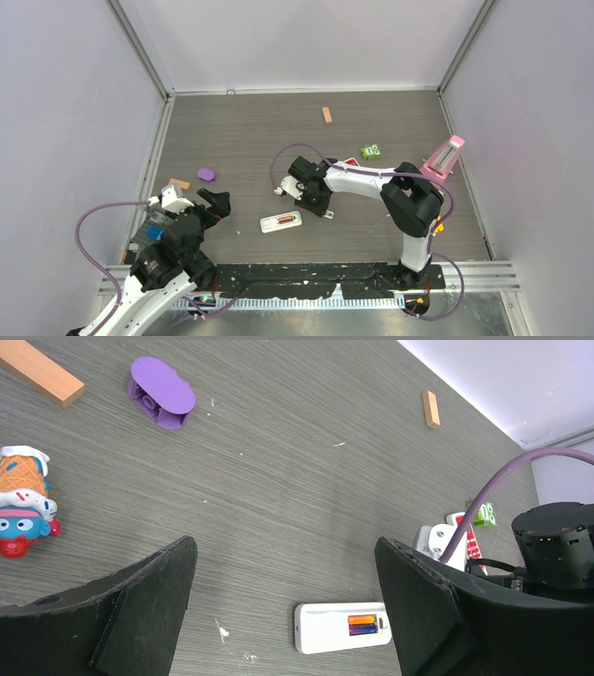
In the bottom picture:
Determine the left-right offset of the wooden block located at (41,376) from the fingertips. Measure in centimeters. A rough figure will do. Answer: Left: 21 cm.
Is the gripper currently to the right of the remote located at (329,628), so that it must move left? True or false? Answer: False.
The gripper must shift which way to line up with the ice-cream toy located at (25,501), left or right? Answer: Left.
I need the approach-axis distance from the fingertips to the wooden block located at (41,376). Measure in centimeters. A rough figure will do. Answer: 16 cm.
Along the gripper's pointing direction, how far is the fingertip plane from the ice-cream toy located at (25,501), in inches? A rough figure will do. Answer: 2 in.
